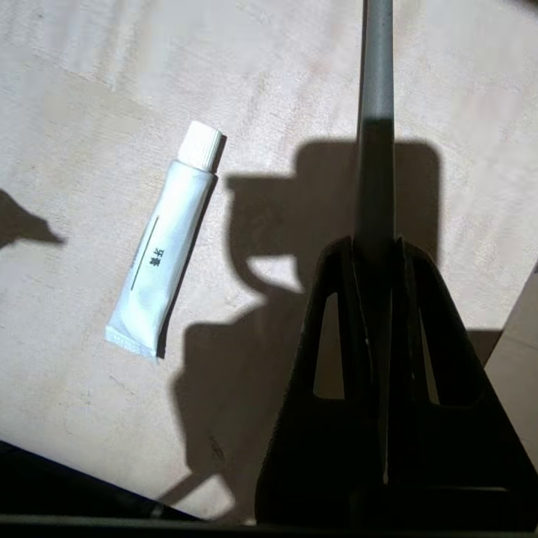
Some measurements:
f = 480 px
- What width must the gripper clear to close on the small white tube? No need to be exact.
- Maybe 15 millimetres.
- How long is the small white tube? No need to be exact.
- close to 73 millimetres
